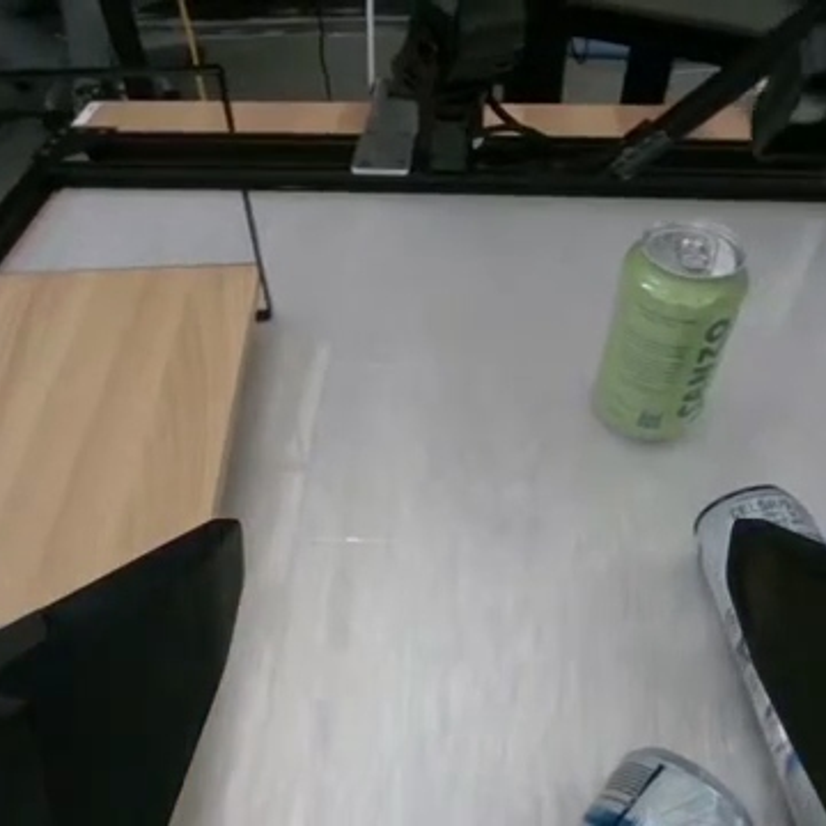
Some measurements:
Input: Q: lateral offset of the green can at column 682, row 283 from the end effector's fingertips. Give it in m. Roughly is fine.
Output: Should be 0.13 m to the right.
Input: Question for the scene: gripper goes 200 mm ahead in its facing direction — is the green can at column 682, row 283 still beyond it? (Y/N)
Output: Y
